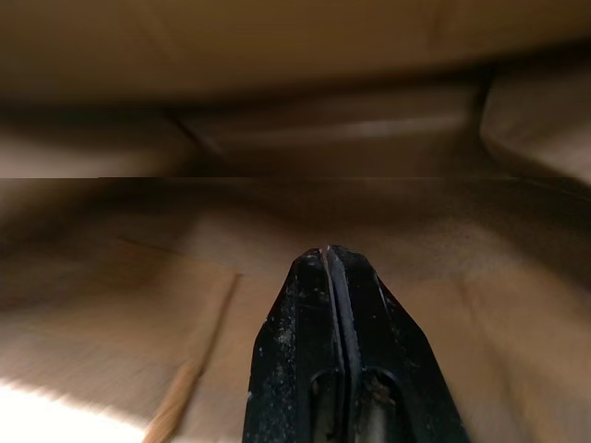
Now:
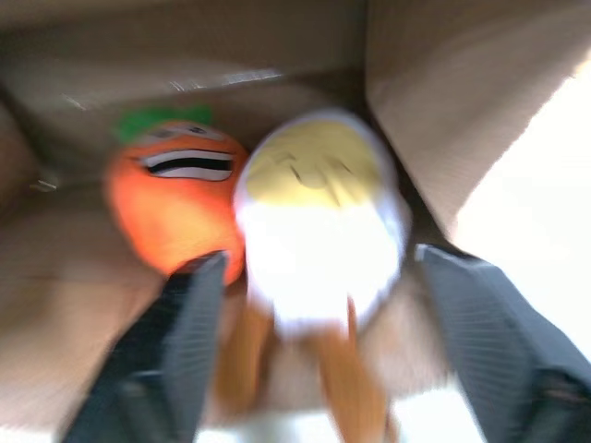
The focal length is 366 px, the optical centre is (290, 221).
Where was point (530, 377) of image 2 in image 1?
on the gripper
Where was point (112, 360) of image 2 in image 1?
on the gripper
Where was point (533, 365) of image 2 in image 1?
on the gripper
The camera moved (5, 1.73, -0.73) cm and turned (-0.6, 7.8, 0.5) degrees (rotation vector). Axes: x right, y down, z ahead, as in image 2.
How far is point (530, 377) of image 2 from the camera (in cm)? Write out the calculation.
In image 1: it moves with the camera, so can't triangulate
Depth ≈ 6.2 cm
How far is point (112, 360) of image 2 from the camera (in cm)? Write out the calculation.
In image 1: it moves with the camera, so can't triangulate
Depth ≈ 6.2 cm
